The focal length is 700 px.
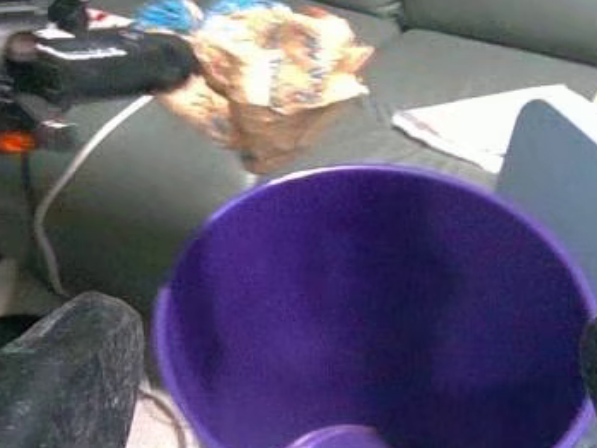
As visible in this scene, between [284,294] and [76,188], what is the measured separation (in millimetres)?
387

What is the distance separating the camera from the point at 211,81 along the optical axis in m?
0.375

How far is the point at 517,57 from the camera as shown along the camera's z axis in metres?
0.992

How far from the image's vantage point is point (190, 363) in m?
0.482

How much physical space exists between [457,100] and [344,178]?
41.6 centimetres

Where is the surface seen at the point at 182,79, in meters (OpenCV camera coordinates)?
(-0.060, -0.073, 0.366)

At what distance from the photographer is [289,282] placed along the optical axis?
0.572 metres

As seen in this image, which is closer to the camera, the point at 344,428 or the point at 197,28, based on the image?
the point at 197,28

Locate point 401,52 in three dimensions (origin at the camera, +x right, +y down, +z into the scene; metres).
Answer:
(0.145, -0.240, 1.001)

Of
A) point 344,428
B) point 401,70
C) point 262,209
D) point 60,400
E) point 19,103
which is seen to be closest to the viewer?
point 60,400

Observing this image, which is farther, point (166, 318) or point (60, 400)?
point (166, 318)

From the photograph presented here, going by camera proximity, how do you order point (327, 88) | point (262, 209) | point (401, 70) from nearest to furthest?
point (327, 88), point (262, 209), point (401, 70)

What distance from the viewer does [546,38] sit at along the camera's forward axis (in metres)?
0.990

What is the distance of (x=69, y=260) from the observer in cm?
94.0

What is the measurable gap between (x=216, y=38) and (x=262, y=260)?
0.211m

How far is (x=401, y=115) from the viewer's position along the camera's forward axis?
2.852 ft

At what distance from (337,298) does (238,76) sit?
282 millimetres

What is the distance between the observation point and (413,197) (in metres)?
0.540

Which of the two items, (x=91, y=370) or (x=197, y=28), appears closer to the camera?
(x=91, y=370)

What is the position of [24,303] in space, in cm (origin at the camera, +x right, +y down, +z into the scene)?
(-45.6, 13.5, 115.6)

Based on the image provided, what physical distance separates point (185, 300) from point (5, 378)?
41.1 cm

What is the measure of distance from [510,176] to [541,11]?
1.638ft

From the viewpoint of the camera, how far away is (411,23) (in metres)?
1.080
